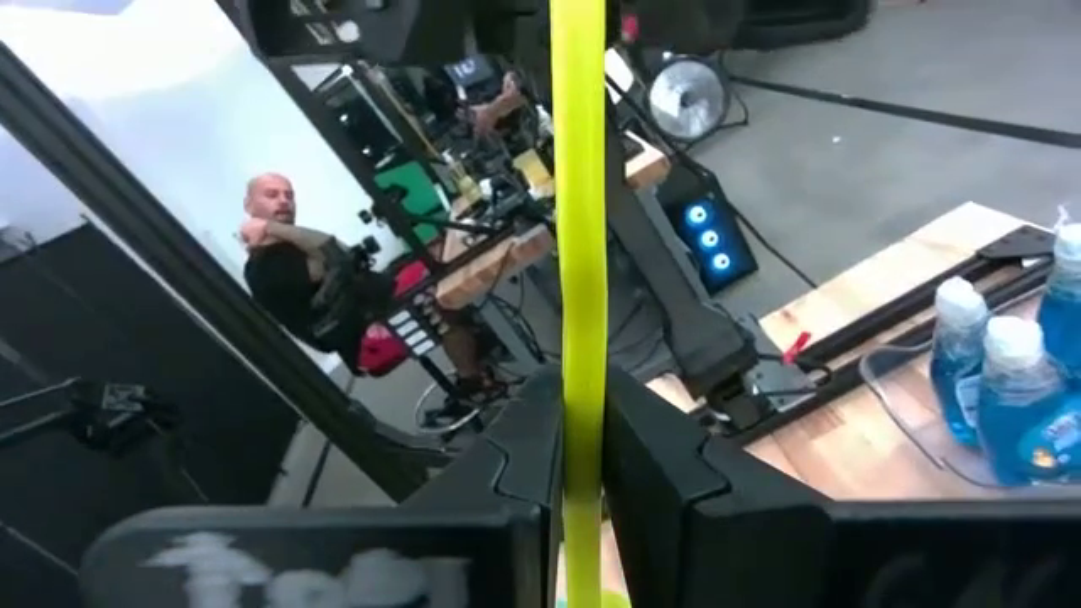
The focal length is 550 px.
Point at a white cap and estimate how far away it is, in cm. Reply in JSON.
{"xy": [1010, 340], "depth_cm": 36.2}
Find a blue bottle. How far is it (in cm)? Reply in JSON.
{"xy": [963, 313], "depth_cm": 41.2}
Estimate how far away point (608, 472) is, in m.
0.093
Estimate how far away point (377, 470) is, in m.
0.591
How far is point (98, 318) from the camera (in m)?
2.777
